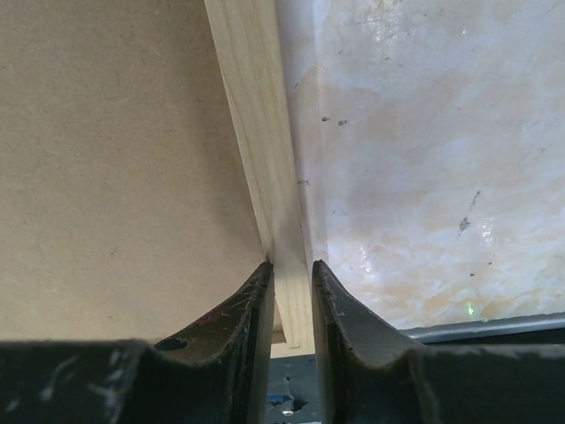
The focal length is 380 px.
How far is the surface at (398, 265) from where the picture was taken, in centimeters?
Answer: 17.5
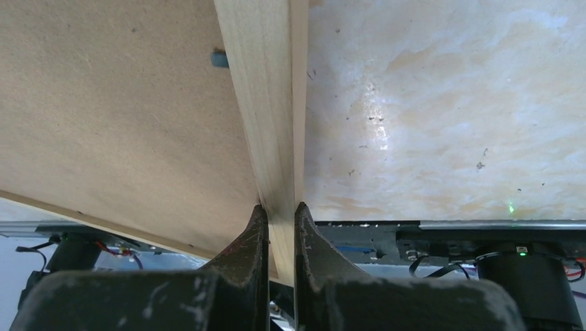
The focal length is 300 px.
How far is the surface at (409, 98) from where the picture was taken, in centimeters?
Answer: 14.8
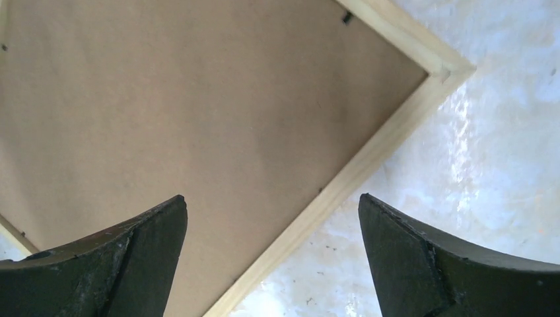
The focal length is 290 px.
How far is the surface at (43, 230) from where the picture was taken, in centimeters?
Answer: 34.1
